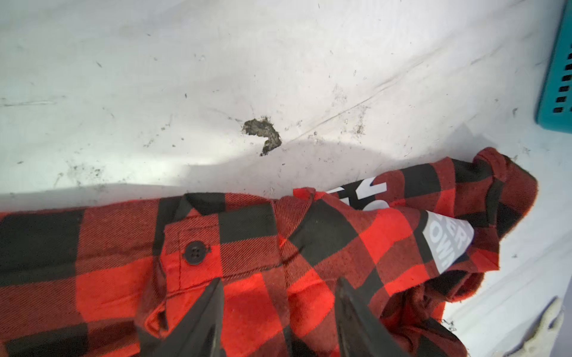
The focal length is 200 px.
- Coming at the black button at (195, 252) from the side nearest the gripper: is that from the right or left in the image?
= right
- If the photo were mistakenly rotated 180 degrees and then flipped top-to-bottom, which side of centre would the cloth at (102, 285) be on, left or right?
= right
